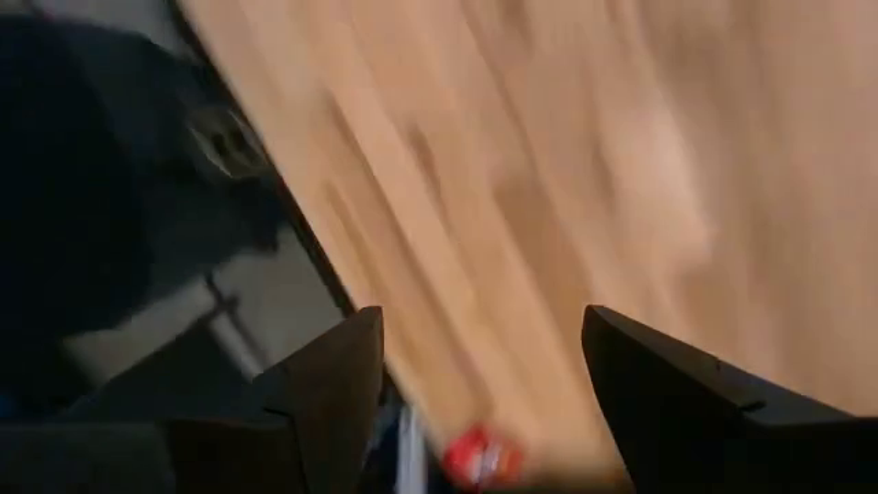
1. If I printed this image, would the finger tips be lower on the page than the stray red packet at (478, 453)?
no
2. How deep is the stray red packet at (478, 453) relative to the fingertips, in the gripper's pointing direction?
roughly 26cm
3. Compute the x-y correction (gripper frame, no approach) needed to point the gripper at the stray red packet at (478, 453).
2cm right and 30cm down
